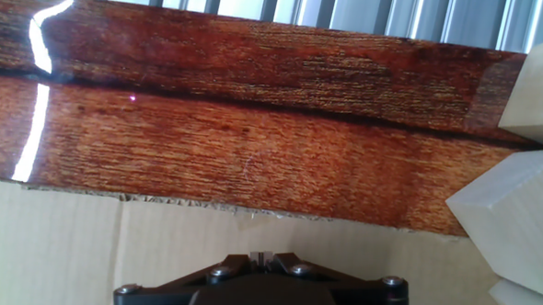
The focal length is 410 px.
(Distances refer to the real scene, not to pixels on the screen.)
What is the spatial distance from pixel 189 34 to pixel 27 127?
135 mm

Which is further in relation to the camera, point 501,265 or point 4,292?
point 4,292

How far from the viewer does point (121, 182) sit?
29.9cm

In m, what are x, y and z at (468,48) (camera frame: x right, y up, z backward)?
(0.137, 0.073, -0.290)

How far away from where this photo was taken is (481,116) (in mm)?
291

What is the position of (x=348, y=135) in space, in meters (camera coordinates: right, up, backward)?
(0.054, 0.012, -0.294)

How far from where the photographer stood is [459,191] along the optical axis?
287mm

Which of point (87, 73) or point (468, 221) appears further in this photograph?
point (87, 73)

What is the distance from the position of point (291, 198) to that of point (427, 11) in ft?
0.533

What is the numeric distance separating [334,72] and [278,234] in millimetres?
121

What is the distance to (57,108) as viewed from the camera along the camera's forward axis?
0.298m

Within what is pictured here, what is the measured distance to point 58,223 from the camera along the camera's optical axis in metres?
0.296

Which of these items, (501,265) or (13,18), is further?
(13,18)

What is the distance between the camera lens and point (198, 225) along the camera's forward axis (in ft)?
0.965

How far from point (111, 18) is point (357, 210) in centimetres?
22.2

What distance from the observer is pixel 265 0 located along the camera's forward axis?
293 millimetres

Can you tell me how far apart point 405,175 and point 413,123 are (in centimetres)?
3.7

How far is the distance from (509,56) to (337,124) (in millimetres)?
127

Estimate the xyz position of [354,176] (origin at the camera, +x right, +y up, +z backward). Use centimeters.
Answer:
(5.9, -1.7, -29.5)

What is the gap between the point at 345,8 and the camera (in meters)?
0.292

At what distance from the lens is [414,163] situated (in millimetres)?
293
